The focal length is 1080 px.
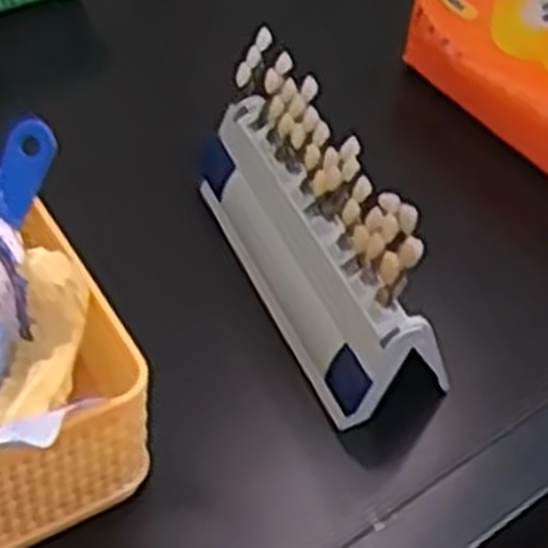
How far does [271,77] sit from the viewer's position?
524mm

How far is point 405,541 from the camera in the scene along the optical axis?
0.434m

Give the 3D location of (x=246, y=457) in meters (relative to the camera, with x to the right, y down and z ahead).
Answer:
(-0.011, 0.079, 0.475)

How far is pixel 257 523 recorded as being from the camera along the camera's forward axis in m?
0.445

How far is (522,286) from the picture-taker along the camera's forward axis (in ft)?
2.089

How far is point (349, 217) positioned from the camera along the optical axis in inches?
18.46

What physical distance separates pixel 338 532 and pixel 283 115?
0.197 meters

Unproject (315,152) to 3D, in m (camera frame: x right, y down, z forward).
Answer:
(0.019, -0.056, 0.494)

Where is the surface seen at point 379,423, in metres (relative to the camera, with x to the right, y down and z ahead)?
(0.046, 0.065, 0.477)

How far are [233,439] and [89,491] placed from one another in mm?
84

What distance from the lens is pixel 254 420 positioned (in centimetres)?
49.7

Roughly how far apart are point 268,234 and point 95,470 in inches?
6.29

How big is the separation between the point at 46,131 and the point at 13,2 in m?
0.292

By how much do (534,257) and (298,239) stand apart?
0.188m

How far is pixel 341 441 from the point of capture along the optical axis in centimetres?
47.9

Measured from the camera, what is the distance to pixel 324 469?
47.1 cm

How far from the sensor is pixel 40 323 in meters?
0.449
